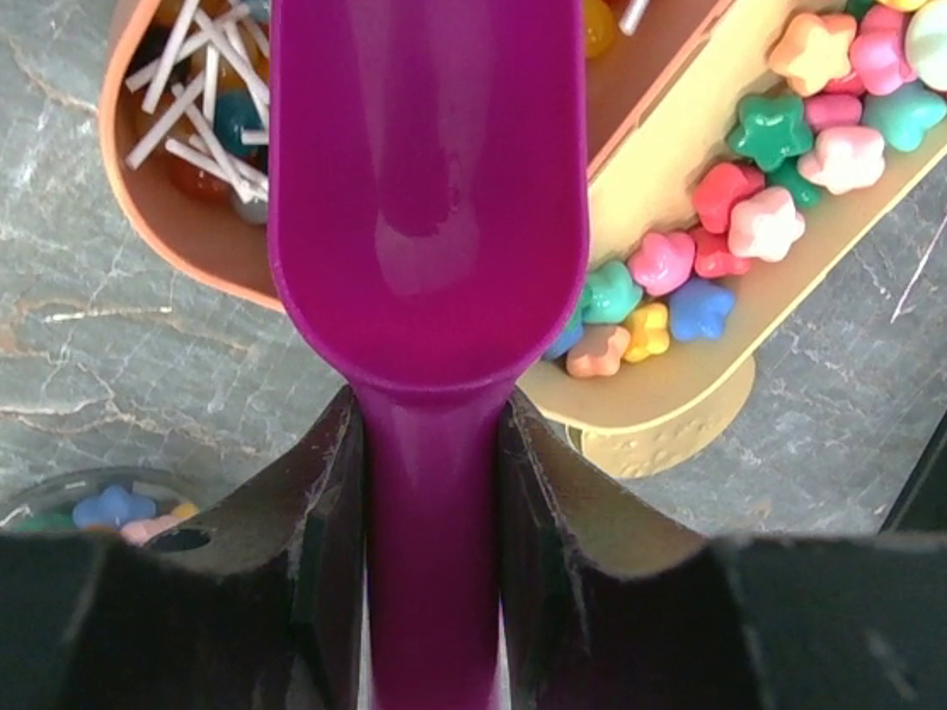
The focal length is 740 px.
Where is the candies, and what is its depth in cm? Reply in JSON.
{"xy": [814, 126], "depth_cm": 22.1}
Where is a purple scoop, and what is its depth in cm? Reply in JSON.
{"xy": [426, 160], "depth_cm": 15.2}
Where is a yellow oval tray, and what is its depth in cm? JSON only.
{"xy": [678, 399], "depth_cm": 24.9}
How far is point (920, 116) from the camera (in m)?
0.210
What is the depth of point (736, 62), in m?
0.216
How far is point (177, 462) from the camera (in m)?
0.246
